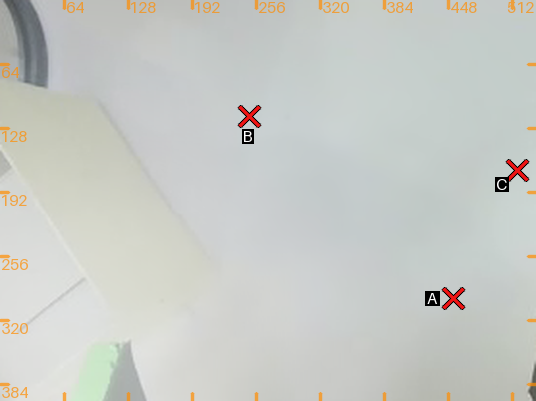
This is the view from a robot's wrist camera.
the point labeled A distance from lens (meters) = 0.233
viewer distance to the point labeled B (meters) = 0.250
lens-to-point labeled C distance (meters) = 0.228
